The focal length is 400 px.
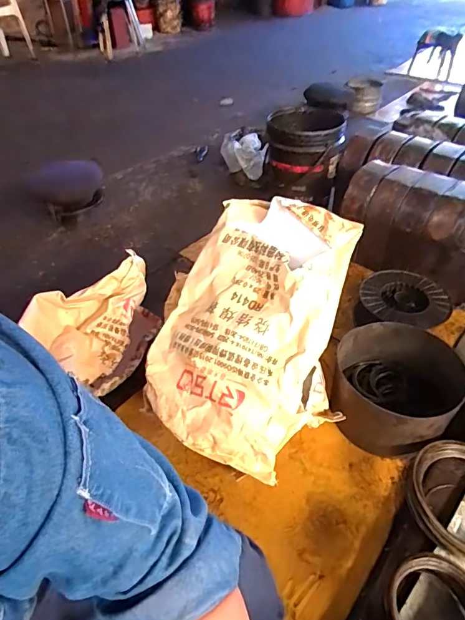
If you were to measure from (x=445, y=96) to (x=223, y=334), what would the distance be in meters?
2.423

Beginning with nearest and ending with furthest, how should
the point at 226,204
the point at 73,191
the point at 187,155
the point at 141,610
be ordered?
the point at 141,610 < the point at 226,204 < the point at 73,191 < the point at 187,155

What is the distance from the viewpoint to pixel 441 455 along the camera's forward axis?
0.798 meters

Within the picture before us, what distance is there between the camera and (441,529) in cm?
71.0

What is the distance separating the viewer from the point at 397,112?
2.239m

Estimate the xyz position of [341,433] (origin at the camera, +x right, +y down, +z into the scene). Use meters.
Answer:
(0.241, 0.273, 0.897)

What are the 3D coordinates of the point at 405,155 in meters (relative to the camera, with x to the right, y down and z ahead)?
(0.579, -0.517, 1.355)

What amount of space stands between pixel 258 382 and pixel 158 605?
1.673 feet

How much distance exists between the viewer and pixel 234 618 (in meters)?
0.300

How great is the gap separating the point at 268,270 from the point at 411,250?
0.557 meters

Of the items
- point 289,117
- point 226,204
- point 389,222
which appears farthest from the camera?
point 289,117

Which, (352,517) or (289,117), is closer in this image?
(352,517)

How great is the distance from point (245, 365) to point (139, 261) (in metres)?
0.408

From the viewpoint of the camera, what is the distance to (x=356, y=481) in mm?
834

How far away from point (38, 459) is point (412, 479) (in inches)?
29.95

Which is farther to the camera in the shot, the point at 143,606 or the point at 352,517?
the point at 352,517

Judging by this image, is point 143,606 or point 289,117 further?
point 289,117

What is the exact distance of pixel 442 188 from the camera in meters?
1.126

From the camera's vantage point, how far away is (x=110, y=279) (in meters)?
0.965

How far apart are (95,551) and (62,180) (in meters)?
1.575

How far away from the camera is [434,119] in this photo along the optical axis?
4.944 ft

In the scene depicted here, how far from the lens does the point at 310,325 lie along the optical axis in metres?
0.790

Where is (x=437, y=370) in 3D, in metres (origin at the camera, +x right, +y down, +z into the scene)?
(0.465, 0.138, 0.917)
